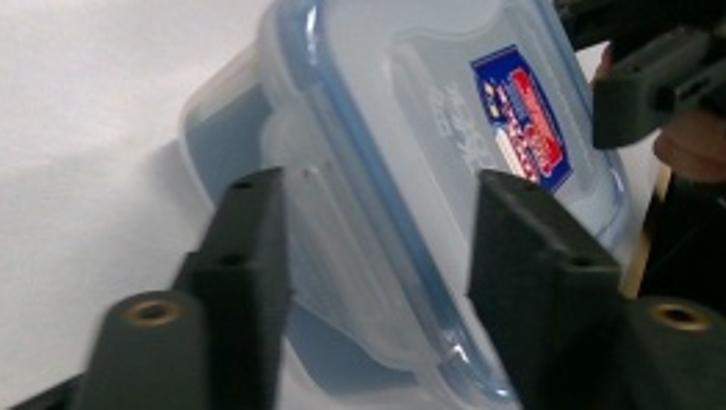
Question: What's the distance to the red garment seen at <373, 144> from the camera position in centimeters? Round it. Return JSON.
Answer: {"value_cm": null}

Question: Give me the range from the camera to the box seen at <405, 112>. Report lengths in centimeters. Round it. Return JSON.
Answer: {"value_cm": 12}

Question: Figure out whether point <491, 295> or point <164, 245> is nearer the camera. Return JSON.
Answer: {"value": "point <491, 295>"}

